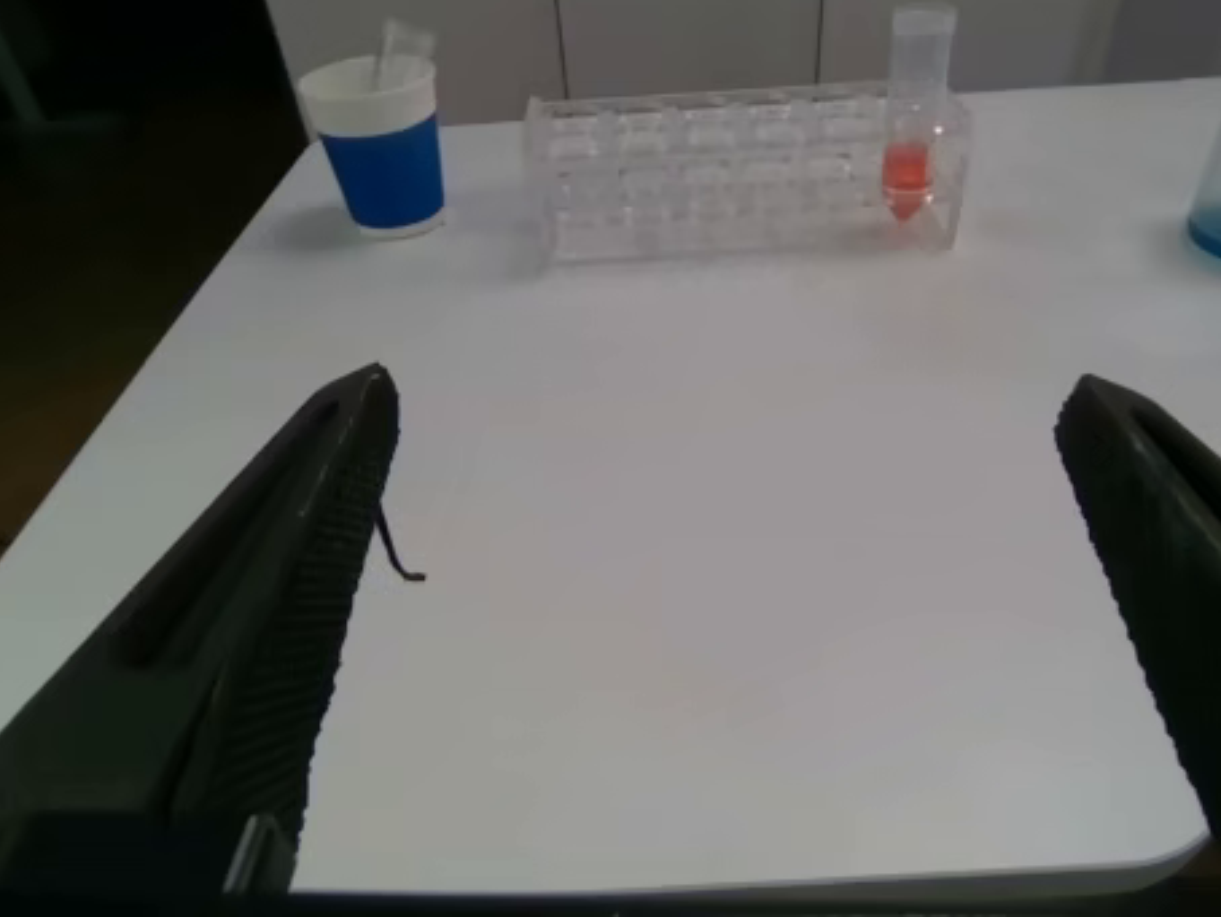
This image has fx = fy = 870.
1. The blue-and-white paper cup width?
2.5 in
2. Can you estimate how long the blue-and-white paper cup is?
4.3 in
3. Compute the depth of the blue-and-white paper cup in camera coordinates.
19.3 in
